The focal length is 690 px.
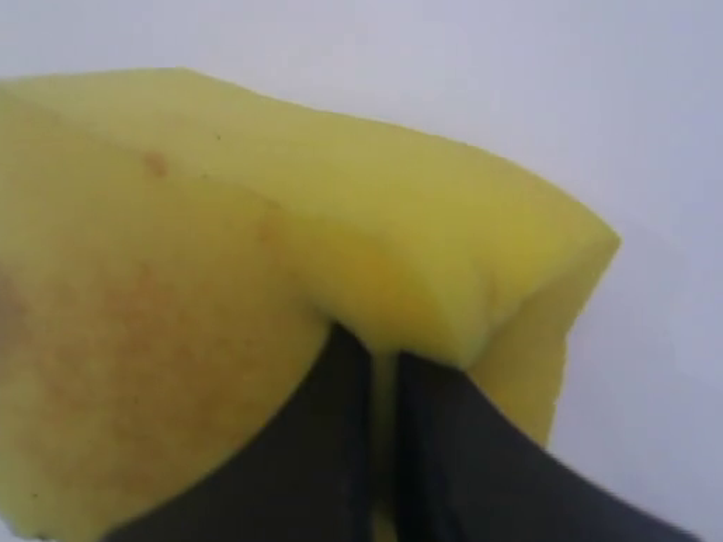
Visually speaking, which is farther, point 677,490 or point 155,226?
point 677,490

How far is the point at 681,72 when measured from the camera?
145mm

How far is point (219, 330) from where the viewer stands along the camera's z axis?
126mm

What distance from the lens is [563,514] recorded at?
0.062 m

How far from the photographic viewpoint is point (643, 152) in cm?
15.3

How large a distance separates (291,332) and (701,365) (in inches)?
3.94

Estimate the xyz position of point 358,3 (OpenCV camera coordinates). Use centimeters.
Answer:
(-0.1, -6.5, 16.4)

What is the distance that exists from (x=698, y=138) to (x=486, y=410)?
96 millimetres

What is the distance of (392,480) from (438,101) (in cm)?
9.2

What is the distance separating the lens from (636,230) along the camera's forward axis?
0.158 meters

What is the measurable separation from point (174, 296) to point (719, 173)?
0.117 meters

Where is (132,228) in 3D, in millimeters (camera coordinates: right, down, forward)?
(-42, -8, 128)

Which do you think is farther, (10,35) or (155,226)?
(10,35)

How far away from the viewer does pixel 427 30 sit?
16.0cm

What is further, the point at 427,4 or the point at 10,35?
the point at 10,35

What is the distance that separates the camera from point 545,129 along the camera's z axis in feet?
0.519

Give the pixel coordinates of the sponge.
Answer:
(211, 291)

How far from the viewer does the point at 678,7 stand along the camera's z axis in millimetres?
142
